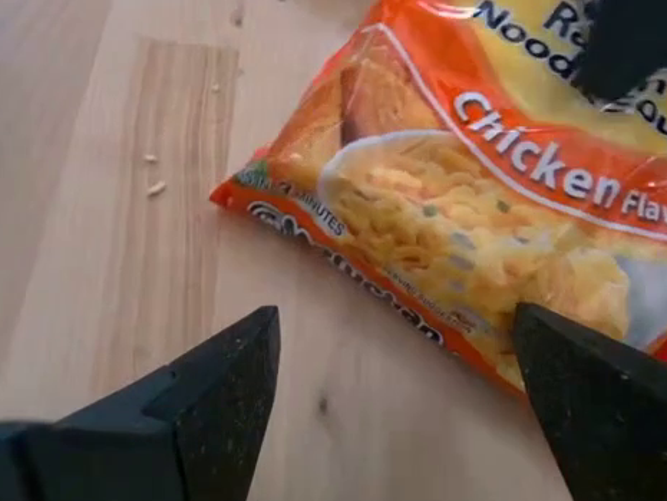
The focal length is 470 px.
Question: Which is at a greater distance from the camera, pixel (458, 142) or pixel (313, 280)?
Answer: Pixel (313, 280).

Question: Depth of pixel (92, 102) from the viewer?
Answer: Approx. 0.151 m.

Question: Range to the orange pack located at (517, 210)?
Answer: Approx. 0.107 m.

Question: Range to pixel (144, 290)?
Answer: Approx. 0.126 m.

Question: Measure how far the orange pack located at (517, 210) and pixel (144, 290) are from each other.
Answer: Approx. 0.097 m.

